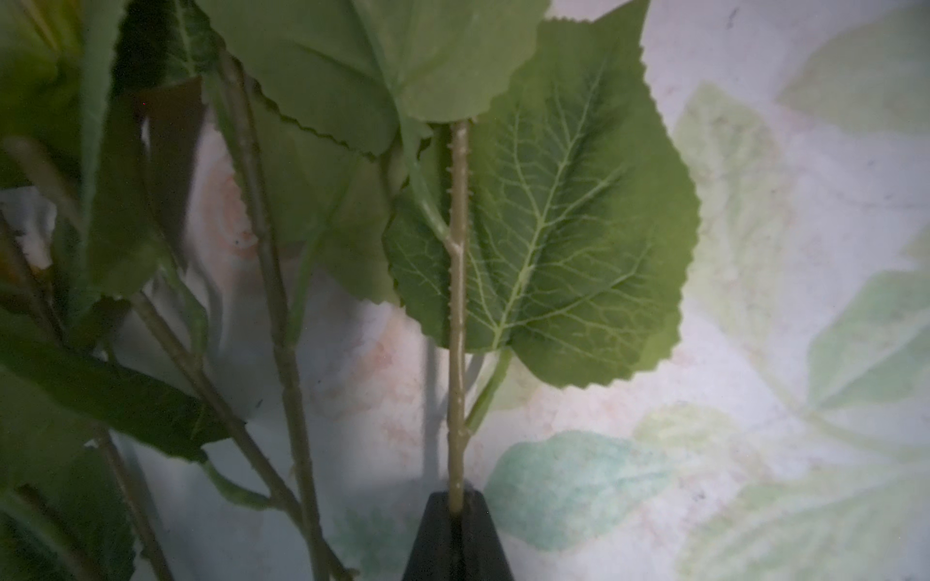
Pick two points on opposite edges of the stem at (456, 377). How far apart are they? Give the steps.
Physical size ≈ 9.2 cm
Edge pixels: (456, 517), (458, 122)
Apparent size = √((458 − 456)² + (517 − 122)²) = 395 px
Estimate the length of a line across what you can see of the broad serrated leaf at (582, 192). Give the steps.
Physical size ≈ 5.1 cm
Edge pixels: (473, 191), (694, 194)
Apparent size = √((694 − 473)² + (194 − 191)²) = 221 px
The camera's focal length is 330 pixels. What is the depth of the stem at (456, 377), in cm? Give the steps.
Depth = focal length × physical size / apparent size = 330 × 9.2 / 395 = 7.7 cm
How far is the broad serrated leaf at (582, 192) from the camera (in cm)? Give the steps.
Depth = focal length × physical size / apparent size = 330 × 5.1 / 221 = 7.6 cm
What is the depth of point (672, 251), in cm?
7.6
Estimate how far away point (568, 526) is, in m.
0.09
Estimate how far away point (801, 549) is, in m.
0.08
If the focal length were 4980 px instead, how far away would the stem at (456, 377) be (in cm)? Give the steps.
Depth = focal length × physical size / apparent size = 4980 × 9.2 / 395 = 116.0 cm
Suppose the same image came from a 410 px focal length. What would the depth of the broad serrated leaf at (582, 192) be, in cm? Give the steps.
Depth = focal length × physical size / apparent size = 410 × 5.1 / 221 = 9.5 cm
